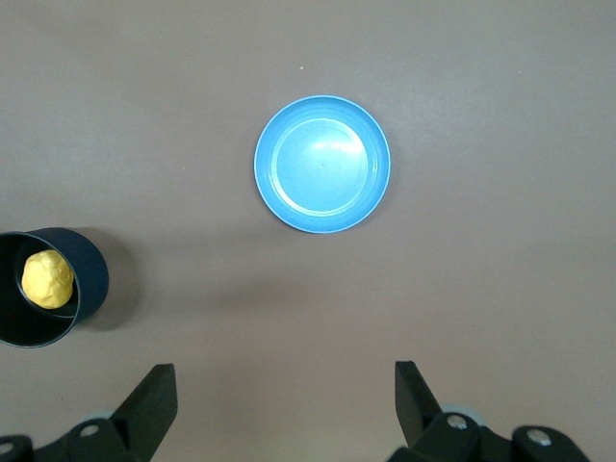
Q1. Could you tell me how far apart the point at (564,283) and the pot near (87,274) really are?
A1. ~28.5 inches.

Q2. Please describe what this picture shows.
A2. The picture shows a light-blue plate and a dark container with a yellow lump inside it on a plain greyish surface, with two black gripper fingers visible at the bottom edge.

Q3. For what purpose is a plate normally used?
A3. Serving or holding food

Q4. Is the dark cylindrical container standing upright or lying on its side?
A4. Lying on its side

